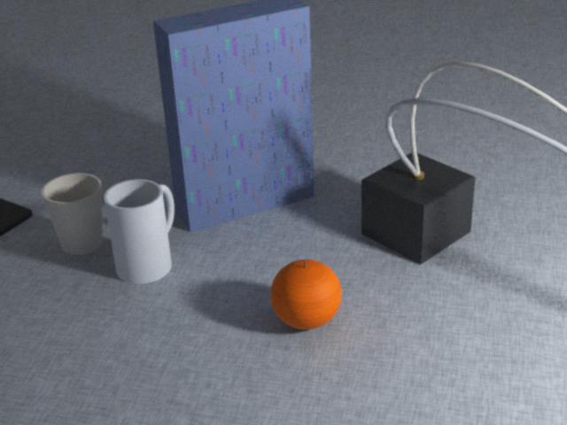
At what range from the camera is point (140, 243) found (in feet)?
3.595

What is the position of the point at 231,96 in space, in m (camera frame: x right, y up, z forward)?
(-0.066, 0.147, 1.150)

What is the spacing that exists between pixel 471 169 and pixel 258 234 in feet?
1.139

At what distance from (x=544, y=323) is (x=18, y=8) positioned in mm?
1458

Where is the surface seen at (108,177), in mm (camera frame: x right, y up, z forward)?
(-262, 52, 1358)

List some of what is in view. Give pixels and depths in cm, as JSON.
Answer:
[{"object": "box", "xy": [237, 109], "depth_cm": 116.3}]

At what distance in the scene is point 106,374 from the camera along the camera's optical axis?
3.241 ft

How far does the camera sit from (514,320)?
1.038 metres

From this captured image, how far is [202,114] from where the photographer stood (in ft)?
3.753

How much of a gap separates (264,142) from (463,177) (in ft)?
0.868

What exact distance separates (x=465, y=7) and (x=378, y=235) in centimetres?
91.6

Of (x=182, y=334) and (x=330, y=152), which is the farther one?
(x=330, y=152)

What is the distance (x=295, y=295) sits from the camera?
3.265 feet

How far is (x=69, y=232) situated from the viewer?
1161mm

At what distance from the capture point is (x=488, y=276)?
1111 millimetres

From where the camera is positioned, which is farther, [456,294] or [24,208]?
[24,208]

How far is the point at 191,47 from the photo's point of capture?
43.06 inches
